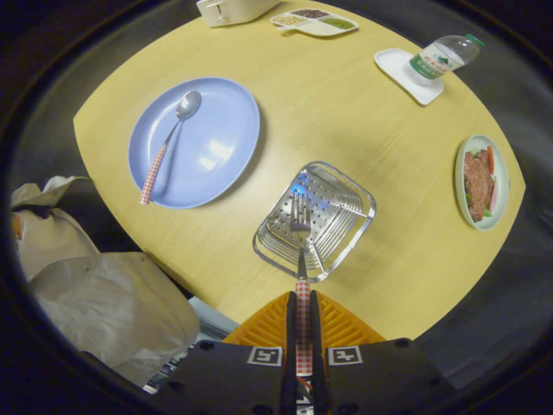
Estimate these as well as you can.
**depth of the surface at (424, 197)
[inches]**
10 in.

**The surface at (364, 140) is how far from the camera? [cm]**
Close to 25 cm.

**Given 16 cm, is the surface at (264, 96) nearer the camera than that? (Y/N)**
N

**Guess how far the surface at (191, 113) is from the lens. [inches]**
Depth: 10 in.

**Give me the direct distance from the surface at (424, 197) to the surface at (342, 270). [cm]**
The distance is about 19 cm.

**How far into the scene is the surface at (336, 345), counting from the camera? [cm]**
I'd say 7 cm.

